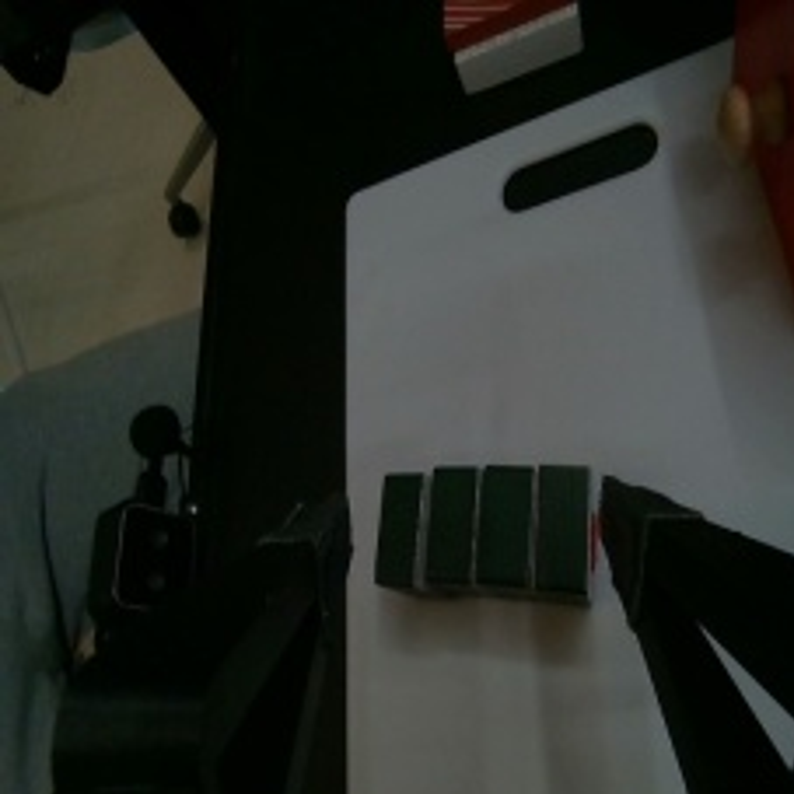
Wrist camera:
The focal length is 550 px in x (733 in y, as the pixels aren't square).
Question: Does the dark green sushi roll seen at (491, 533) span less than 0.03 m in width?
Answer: yes

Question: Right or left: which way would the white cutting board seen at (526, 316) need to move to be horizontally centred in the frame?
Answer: left

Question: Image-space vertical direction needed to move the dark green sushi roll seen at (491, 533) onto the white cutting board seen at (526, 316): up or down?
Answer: up

